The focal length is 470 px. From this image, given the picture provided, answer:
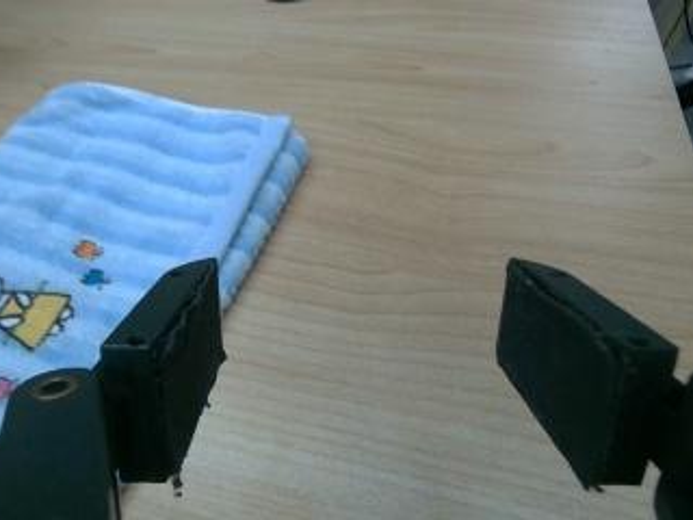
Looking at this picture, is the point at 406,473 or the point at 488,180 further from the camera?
the point at 488,180

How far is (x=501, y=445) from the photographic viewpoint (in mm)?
149

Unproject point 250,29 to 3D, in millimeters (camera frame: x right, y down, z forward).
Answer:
(-67, -159, 320)

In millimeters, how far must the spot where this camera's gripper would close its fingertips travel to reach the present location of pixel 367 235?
92

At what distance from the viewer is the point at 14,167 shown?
210 millimetres

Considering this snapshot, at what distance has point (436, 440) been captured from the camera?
0.491 ft

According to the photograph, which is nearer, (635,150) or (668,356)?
(668,356)

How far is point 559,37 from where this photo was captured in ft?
0.98

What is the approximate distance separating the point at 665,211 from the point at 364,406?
156 millimetres

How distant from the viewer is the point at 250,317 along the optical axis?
0.18 metres

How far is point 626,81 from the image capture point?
267 mm

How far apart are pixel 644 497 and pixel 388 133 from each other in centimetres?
18.2

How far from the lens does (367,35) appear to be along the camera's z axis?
0.31 meters

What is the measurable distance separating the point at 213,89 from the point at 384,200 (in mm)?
136

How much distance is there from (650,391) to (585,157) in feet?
0.62

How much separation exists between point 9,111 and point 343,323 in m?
0.25

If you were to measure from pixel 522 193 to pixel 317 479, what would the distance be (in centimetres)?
14.9

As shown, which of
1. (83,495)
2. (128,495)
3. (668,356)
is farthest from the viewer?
(128,495)

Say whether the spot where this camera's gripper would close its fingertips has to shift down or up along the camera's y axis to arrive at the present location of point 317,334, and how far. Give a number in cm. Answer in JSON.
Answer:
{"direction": "down", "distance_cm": 2.1}

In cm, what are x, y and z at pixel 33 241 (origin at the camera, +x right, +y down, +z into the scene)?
(-12.7, -0.7, 18.3)

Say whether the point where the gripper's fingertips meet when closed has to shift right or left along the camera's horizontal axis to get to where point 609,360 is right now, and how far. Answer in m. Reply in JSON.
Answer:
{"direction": "right", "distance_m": 0.035}

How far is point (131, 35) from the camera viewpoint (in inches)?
12.64

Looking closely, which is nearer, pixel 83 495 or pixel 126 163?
pixel 83 495

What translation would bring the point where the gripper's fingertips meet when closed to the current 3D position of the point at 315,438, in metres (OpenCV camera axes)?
(-0.012, 0.051, 0.038)

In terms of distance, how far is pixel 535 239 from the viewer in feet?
0.65

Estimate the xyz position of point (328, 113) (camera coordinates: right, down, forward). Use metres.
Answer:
(-0.010, -0.080, 0.257)

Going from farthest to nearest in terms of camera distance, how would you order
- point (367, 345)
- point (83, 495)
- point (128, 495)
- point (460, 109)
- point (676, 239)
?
1. point (460, 109)
2. point (676, 239)
3. point (367, 345)
4. point (128, 495)
5. point (83, 495)
